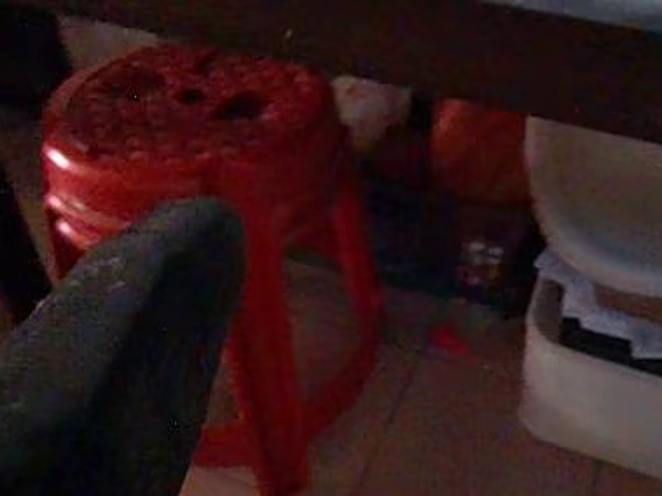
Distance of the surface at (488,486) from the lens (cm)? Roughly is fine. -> 87cm
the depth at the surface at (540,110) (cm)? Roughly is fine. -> 34cm
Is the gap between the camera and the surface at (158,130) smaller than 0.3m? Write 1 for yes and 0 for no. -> 0
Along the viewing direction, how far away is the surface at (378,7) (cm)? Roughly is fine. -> 33cm
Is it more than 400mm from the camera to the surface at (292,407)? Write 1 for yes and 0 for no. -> 1
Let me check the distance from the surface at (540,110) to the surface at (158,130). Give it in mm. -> 394mm
